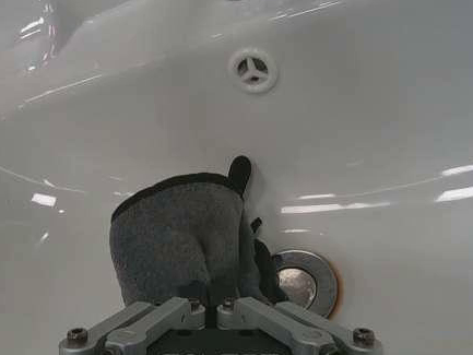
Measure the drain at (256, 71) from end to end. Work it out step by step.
Real span ≈ 2.9 cm
Endpoints: (228, 71), (276, 71)
Apparent span = 276 - 228 = 48 px
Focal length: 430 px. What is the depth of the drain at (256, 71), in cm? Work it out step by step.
Distance = focal length · real span / apparent span = 430 · 2.9 / 48 = 26.0 cm
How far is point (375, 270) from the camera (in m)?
0.24
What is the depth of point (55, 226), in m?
0.36
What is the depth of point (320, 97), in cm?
24.5
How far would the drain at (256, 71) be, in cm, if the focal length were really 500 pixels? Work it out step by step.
Distance = focal length · real span / apparent span = 500 · 2.9 / 48 = 30.2 cm
